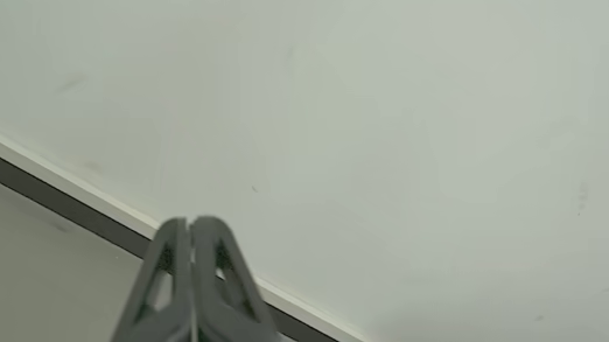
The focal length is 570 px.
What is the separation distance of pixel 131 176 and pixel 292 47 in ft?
0.912

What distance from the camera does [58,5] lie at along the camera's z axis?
0.628 m

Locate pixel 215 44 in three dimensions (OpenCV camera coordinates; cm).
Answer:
(-10.6, -15.0, 67.3)

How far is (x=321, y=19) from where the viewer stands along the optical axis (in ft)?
2.200

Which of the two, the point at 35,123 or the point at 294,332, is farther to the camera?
the point at 294,332

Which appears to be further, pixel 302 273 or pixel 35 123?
pixel 302 273

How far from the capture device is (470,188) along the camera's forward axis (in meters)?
0.806

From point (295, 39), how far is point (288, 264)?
0.341 m

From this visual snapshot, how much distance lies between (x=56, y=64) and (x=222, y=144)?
234mm

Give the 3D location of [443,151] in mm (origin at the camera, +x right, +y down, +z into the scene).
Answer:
(171, -24, 774)

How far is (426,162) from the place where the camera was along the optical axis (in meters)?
0.781

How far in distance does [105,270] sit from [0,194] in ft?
0.600

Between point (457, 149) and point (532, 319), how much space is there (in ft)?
1.107

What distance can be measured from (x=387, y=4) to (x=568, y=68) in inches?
8.96

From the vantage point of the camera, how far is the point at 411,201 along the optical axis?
0.811 meters

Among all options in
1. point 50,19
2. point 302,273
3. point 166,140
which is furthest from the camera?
point 302,273

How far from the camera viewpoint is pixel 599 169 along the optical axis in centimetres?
80.7

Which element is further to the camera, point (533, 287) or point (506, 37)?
point (533, 287)

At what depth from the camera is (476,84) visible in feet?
2.396

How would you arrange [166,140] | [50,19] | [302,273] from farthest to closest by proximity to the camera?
1. [302,273]
2. [166,140]
3. [50,19]

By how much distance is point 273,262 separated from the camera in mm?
850

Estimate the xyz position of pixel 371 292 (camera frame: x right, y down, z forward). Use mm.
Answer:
(98, 184, 894)

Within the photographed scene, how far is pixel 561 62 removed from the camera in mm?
725
